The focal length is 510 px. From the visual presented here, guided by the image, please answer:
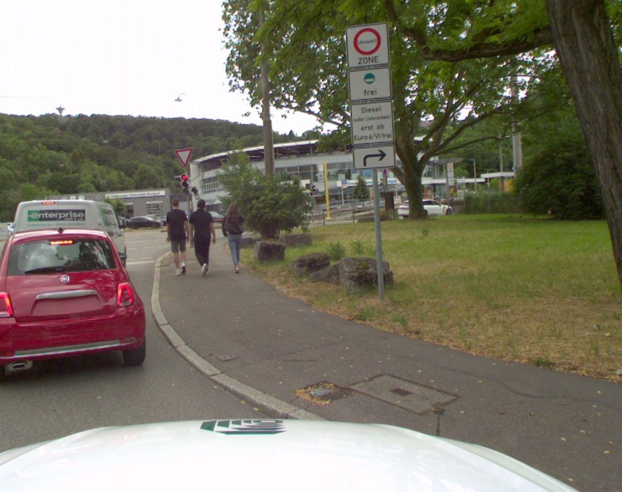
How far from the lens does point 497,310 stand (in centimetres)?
670

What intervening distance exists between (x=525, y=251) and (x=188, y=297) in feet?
23.8

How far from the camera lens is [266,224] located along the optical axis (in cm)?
2051

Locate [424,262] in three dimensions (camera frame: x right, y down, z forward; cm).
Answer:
(227, 34, 1127)

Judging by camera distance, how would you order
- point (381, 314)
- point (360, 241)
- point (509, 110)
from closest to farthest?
point (381, 314) → point (360, 241) → point (509, 110)

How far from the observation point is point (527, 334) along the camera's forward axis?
18.7 feet

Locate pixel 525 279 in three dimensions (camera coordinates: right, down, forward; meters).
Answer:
(3.16, 0.49, 8.33)

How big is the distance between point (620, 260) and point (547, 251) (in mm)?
5164

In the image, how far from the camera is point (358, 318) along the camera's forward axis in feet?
23.3

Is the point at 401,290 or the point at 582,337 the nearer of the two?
the point at 582,337

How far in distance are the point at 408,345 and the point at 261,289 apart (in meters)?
4.33

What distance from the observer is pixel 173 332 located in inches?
258

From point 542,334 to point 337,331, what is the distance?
2.15 meters

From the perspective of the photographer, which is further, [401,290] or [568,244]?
[568,244]

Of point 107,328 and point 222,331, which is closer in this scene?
point 107,328

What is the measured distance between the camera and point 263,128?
71.9 feet

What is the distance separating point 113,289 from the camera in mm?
4922

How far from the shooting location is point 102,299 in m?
4.81

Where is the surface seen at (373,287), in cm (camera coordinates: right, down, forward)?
(85, 61, 785)

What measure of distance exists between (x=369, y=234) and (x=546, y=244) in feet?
26.0

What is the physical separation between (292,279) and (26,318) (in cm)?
602

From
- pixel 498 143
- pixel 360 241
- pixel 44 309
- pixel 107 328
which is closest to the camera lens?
pixel 44 309

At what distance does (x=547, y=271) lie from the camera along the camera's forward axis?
896cm
